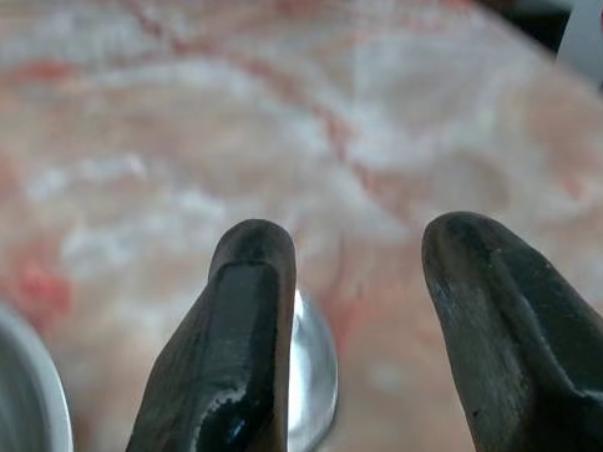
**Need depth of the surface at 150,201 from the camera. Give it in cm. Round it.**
25

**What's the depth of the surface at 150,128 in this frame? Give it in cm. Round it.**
32

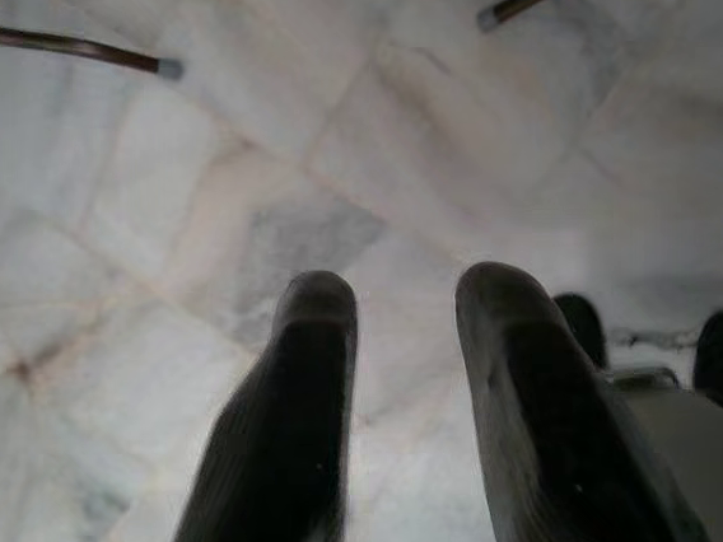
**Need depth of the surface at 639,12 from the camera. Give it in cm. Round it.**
60

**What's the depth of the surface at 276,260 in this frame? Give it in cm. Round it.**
70

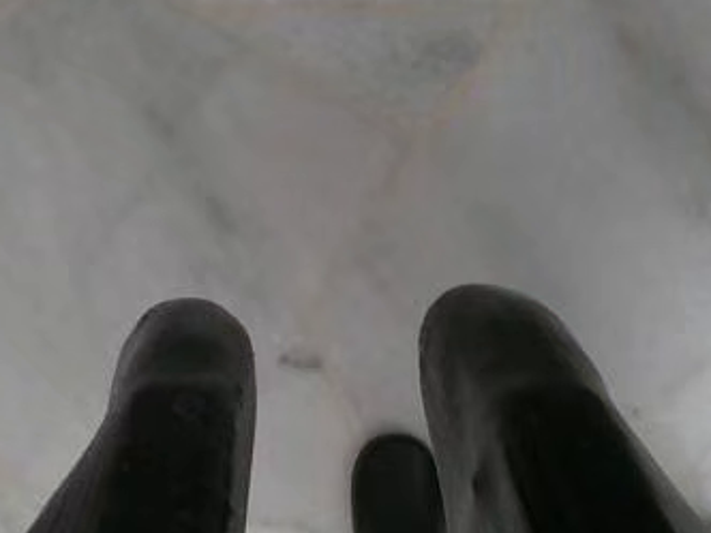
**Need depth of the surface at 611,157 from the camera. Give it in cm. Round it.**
68

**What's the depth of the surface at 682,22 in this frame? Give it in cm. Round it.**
68

